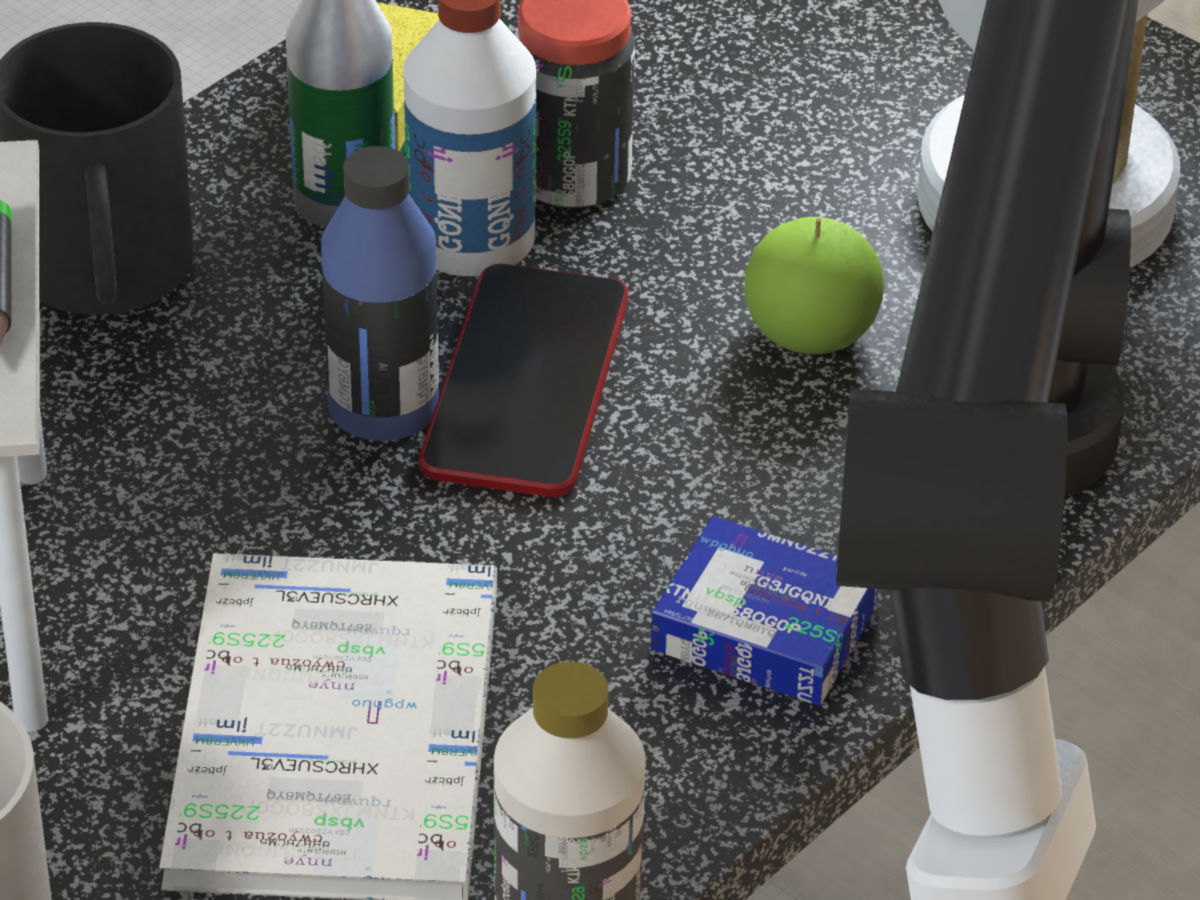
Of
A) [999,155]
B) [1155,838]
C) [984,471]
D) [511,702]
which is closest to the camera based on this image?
[984,471]

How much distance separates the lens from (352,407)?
1822 millimetres

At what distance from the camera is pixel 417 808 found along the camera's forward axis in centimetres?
164.1

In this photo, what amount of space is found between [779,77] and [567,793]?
62.3 centimetres

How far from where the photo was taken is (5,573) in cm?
162.5

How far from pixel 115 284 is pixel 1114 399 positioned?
0.478 m

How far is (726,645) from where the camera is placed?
1709mm

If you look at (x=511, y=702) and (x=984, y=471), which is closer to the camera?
(x=984, y=471)

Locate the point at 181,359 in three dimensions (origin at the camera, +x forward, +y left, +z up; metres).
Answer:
(1.873, 0.204, 0.044)

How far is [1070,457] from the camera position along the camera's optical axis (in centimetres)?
178.9

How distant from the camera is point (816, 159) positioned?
6.547 feet

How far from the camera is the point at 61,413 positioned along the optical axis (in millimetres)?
1843

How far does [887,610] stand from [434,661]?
0.211 metres

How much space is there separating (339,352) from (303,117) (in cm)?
15.9

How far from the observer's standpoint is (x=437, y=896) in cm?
162.2

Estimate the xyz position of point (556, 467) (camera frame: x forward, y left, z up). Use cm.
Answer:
(180.9, 2.0, -0.8)

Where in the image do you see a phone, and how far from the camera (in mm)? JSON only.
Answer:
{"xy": [525, 380], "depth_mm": 1853}

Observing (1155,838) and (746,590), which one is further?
(1155,838)
